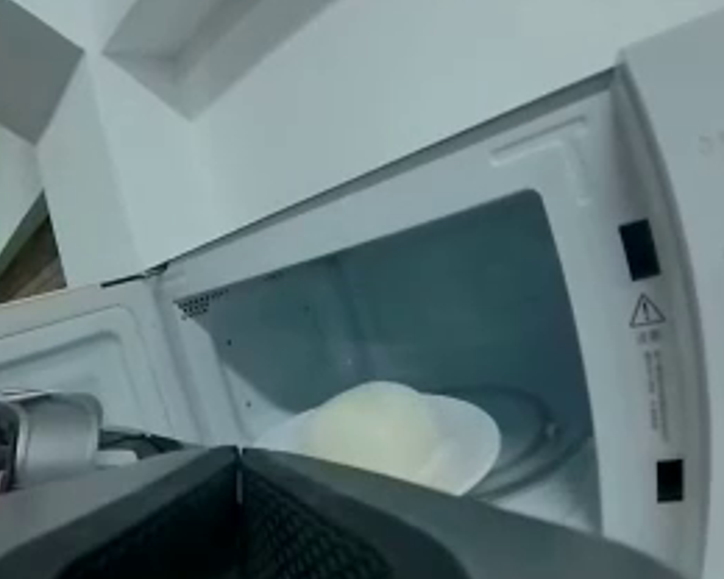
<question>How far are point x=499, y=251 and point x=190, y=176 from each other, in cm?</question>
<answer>57.5</answer>
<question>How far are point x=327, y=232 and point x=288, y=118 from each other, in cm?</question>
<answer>48.3</answer>
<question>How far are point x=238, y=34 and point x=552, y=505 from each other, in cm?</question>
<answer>77.5</answer>
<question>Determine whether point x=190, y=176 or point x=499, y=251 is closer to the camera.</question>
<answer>point x=499, y=251</answer>
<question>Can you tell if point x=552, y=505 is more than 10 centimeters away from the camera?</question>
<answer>Yes.</answer>
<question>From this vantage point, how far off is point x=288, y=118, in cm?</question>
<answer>64.0</answer>
